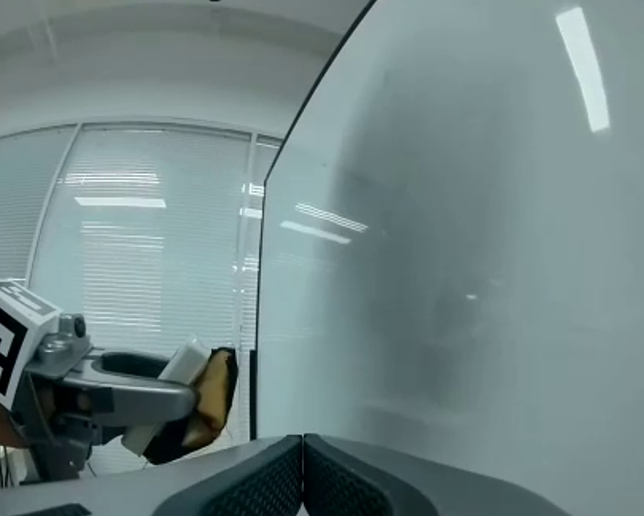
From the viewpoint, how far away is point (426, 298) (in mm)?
186

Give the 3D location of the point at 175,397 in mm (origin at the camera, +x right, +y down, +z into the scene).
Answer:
(-105, 95, 134)

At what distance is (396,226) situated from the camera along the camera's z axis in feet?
0.765

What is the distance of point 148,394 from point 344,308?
0.736ft

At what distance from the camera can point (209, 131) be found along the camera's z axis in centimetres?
127.8

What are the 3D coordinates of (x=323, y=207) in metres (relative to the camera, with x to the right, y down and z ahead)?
(0.003, -0.079, 0.384)

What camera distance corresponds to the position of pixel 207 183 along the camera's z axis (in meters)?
1.207

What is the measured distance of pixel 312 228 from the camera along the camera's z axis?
413mm

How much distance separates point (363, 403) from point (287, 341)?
253 mm

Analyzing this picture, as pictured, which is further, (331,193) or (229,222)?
(229,222)

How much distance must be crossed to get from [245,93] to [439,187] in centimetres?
169.0

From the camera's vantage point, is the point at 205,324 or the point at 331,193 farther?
the point at 205,324

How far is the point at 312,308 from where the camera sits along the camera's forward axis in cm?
37.0

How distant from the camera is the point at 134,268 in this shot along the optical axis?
967 mm

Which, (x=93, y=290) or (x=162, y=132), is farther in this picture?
(x=162, y=132)

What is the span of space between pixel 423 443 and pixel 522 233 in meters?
0.171

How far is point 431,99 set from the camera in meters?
0.211

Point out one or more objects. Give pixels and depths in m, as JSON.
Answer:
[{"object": "eraser", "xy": [186, 368], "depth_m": 0.154}]
